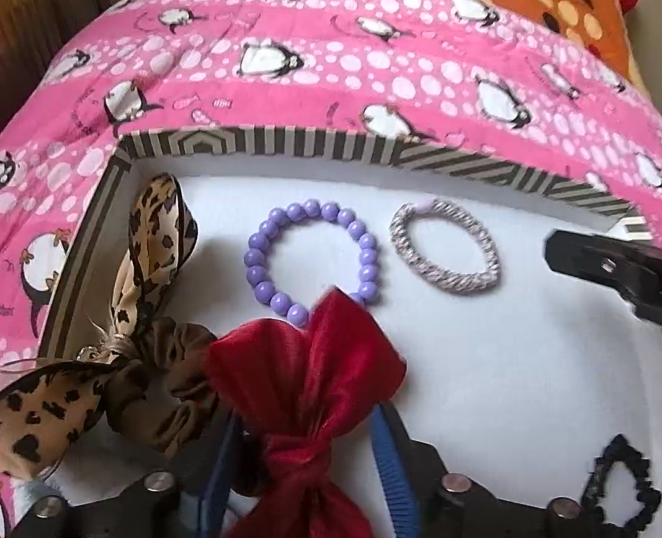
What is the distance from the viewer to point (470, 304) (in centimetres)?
18.4

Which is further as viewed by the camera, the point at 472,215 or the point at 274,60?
the point at 274,60

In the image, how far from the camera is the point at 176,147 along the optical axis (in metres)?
0.185

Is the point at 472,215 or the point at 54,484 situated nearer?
the point at 54,484

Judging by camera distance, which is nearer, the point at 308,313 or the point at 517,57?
the point at 308,313

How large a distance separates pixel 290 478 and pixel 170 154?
170 mm

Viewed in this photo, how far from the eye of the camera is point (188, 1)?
0.312 meters

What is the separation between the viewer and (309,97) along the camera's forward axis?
25.5 cm

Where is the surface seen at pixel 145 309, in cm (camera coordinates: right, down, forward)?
(-7.4, 1.5, 14.0)

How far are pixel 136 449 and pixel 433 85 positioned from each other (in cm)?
30.8

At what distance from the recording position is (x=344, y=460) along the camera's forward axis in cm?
13.9

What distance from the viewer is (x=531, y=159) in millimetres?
263

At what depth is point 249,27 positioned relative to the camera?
0.962ft

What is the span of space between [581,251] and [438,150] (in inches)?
3.62

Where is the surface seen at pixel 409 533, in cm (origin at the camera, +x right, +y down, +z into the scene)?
(1.8, 5.6, 6.7)

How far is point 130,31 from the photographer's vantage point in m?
0.277

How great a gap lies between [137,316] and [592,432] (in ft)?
0.750

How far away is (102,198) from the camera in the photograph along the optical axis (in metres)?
0.158

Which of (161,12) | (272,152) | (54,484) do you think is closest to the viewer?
(54,484)

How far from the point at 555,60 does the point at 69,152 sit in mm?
457

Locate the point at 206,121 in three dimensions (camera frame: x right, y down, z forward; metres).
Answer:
(-0.081, -0.101, 0.236)

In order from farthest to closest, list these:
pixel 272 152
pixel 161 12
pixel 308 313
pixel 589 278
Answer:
1. pixel 161 12
2. pixel 272 152
3. pixel 308 313
4. pixel 589 278

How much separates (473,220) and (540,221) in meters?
0.059
